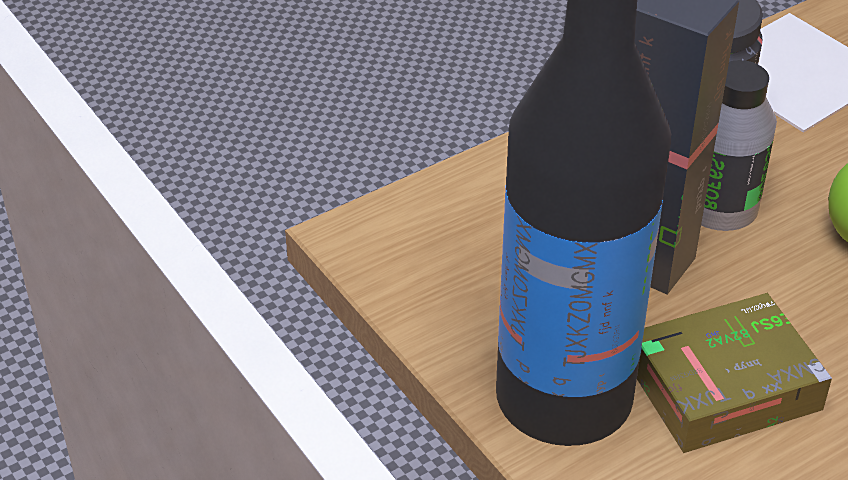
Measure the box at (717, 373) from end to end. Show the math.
True span: about 9.1 cm
Edges: (647, 395), (807, 346)
Apparent span = sqrt((807 - 647)^2 + (395 - 346)^2) = 167 px
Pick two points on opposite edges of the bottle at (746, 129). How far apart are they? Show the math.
True span: about 10.6 cm
Edges: (729, 230), (757, 64)
Apparent span = sqrt((757 - 729)^2 + (230 - 64)^2) = 168 px
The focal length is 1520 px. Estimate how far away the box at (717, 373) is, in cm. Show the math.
Depth = focal length * true span / apparent span = 1520 * 9.1 / 167 = 82.8 cm
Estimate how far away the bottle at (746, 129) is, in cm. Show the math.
Depth = focal length * true span / apparent span = 1520 * 10.6 / 168 = 95.9 cm
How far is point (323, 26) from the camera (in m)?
2.69
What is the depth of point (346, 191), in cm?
237.3
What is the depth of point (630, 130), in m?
0.68
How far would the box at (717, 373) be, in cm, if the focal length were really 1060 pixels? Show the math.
Depth = focal length * true span / apparent span = 1060 * 9.1 / 167 = 57.8 cm
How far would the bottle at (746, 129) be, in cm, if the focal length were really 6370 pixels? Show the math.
Depth = focal length * true span / apparent span = 6370 * 10.6 / 168 = 401.9 cm
